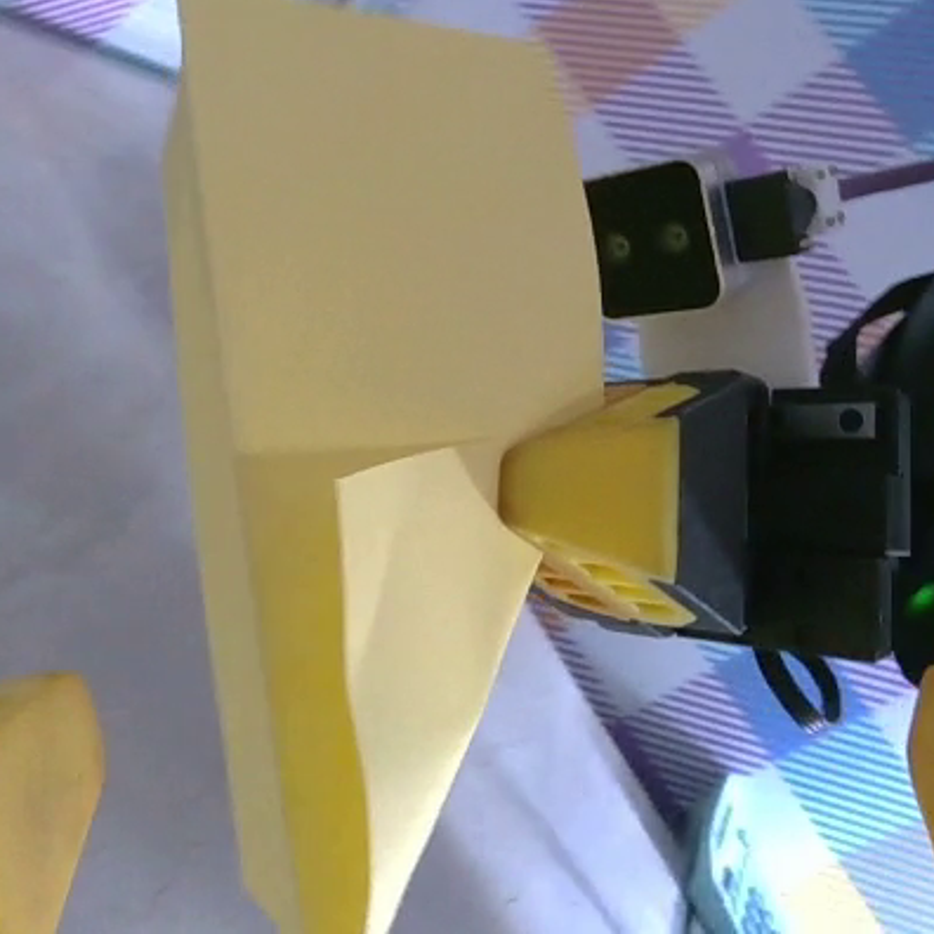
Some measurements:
Sideways move to line up with the paper at <390, 307>, please. In inches, please. Number only. Count right as positive.
=> -0.8
How far forward must the end effector still travel before its fingertips draw level with the paper at <390, 307> (inches)? Number only.
=> 3.7
